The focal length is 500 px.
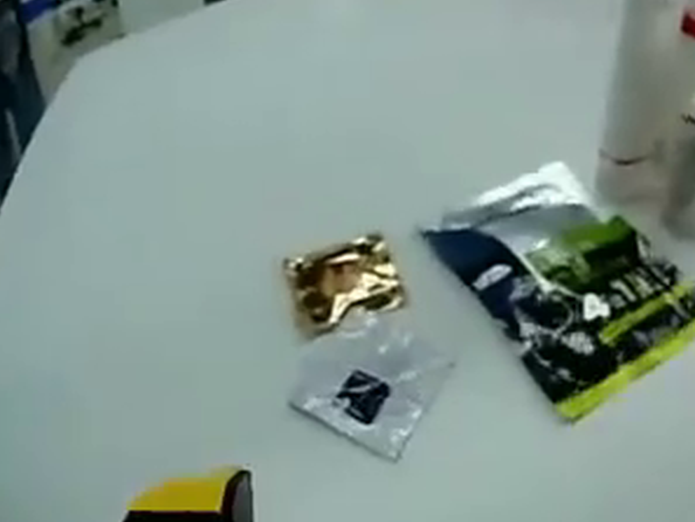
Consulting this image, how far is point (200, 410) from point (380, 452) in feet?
0.323

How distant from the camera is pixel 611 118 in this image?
0.261 metres

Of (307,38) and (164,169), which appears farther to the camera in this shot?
(307,38)

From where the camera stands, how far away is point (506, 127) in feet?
1.246

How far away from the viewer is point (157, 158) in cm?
44.4

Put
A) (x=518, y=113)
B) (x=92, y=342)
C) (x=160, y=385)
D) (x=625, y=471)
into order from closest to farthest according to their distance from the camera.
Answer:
(x=625, y=471) < (x=160, y=385) < (x=92, y=342) < (x=518, y=113)

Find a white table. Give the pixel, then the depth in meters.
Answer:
[186,153], 0.439 meters

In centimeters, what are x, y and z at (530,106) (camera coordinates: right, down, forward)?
(15.5, -13.8, 40.1)

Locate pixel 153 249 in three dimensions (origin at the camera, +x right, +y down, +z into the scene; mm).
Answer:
(-146, -8, 346)

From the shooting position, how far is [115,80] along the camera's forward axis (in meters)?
0.669

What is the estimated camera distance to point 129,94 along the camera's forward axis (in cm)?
59.9

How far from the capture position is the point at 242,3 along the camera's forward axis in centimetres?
85.7

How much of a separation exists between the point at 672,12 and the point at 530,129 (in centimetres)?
17.1

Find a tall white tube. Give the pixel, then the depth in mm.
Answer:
(651, 64), 225 mm

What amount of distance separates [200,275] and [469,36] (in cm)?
43.2

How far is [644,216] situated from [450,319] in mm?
154

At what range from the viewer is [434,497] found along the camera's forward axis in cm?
19.0

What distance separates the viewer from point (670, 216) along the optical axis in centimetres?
26.1

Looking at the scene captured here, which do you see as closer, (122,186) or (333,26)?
(122,186)
